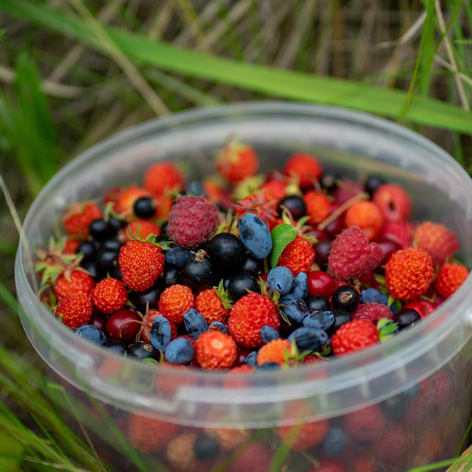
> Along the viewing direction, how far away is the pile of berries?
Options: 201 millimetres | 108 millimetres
201 millimetres
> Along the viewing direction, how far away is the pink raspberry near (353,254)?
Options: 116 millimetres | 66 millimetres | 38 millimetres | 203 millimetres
203 millimetres
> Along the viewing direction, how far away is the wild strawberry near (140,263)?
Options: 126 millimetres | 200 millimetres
200 millimetres
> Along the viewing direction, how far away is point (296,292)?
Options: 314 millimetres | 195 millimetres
195 millimetres
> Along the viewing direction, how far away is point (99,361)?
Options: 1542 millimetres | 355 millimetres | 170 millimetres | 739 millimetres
170 millimetres
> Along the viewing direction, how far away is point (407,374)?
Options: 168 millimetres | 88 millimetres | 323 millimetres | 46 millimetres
168 millimetres
